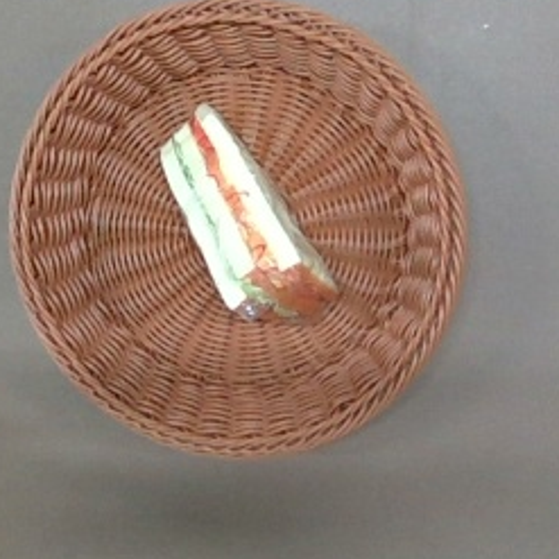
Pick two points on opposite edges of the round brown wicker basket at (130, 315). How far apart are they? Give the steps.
Physical size: about 29.0 cm
Edges: (12, 226), (465, 226)
Apparent size = 465 - 12 = 453 px
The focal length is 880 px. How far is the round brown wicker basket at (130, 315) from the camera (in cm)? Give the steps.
Distance from the camera = focal length * physical size / apparent size = 880 * 29.0 / 453 = 56.3 cm
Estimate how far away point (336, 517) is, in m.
0.66
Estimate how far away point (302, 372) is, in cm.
61.9
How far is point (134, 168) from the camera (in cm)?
59.8
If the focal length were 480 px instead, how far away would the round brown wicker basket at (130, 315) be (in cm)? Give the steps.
Distance from the camera = focal length * physical size / apparent size = 480 * 29.0 / 453 = 30.7 cm
